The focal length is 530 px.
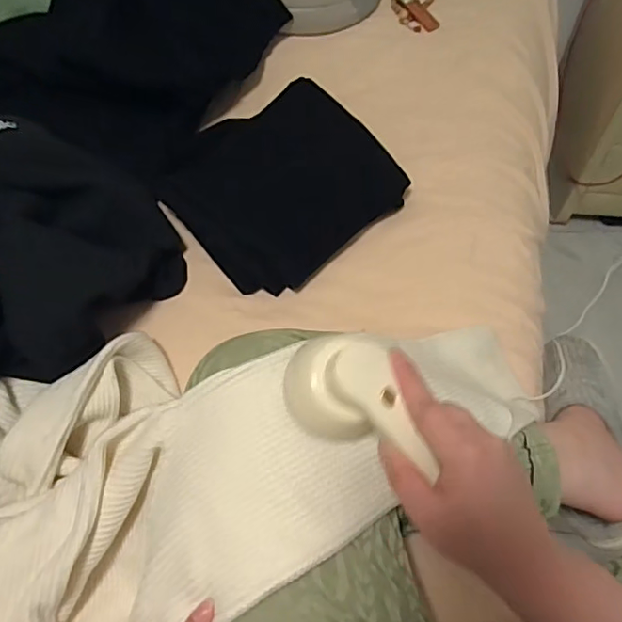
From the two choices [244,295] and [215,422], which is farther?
[244,295]

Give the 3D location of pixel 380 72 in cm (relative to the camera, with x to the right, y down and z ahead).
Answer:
(10.5, -35.6, 78.6)

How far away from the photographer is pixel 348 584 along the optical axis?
14.82 inches

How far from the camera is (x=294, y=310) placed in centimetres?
64.7

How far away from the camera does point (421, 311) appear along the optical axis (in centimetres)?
63.6

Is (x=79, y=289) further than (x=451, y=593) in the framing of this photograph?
Yes

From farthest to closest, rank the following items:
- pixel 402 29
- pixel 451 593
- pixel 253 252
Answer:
pixel 402 29
pixel 253 252
pixel 451 593

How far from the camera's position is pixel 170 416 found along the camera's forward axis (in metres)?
0.424

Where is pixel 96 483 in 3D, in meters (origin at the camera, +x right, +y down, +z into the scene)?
(-0.173, 0.140, 0.439)

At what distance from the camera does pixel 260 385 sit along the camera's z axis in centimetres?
40.8

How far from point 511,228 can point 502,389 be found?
23.5cm

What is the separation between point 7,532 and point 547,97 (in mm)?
973

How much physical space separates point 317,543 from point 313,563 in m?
0.013

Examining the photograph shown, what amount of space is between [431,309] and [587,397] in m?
0.215

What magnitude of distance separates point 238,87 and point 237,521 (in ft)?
2.225

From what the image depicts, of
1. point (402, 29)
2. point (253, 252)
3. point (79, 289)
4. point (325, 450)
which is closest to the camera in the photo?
point (325, 450)

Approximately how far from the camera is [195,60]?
0.821 meters

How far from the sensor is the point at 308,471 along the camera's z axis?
1.277ft

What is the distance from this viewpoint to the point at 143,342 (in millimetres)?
618

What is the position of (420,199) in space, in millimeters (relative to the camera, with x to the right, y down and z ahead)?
(147, -149, 699)

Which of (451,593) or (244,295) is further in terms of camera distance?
(244,295)

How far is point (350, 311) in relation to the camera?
64.4 centimetres

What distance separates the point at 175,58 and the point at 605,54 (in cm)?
75.0
